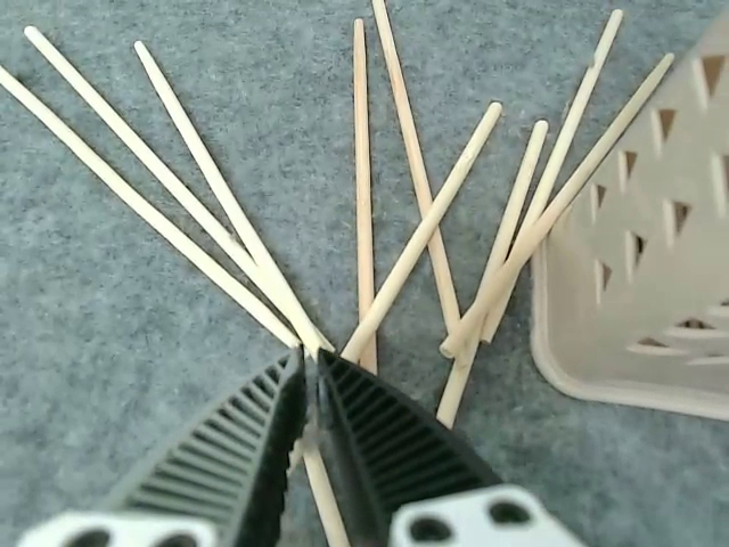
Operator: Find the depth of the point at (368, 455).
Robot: 9.0 cm
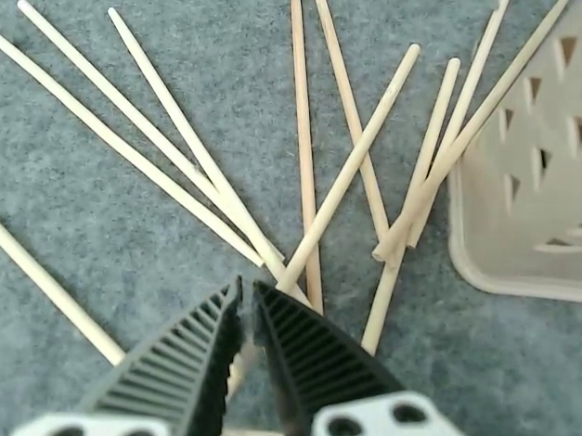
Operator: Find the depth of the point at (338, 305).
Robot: 17.0 cm
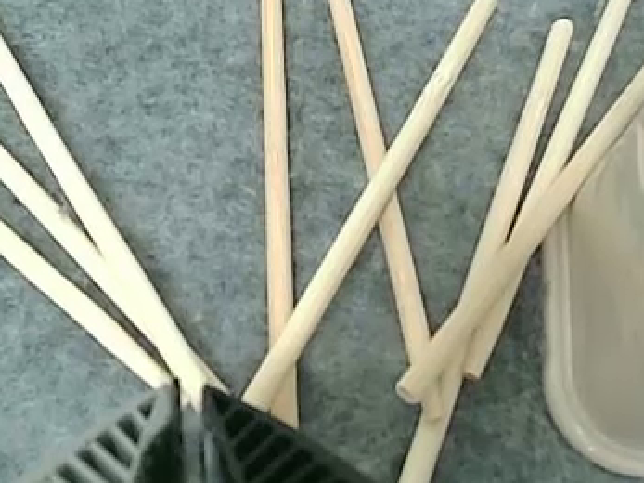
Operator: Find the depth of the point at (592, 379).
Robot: 17.9 cm
